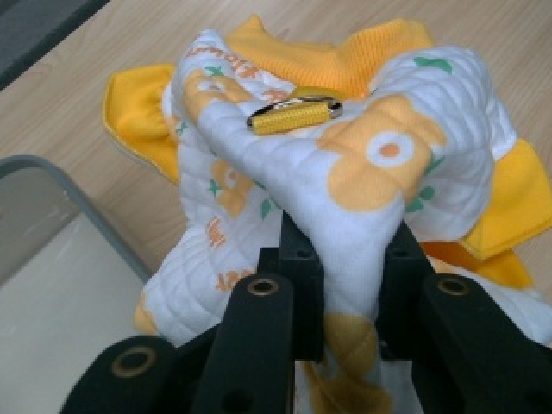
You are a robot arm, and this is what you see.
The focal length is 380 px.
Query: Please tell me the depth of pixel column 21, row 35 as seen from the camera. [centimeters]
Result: Close to 124.3 cm.
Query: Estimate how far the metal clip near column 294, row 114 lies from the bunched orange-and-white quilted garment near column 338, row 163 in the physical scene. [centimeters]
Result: It comes to 2.1 cm.
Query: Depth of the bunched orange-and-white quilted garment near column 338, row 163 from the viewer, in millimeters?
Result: It's about 83 mm away.
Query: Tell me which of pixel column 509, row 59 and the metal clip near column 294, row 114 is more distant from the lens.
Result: My answer is pixel column 509, row 59.
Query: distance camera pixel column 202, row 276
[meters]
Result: Looks like 0.123 m.
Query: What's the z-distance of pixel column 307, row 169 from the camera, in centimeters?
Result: 8.4 cm.
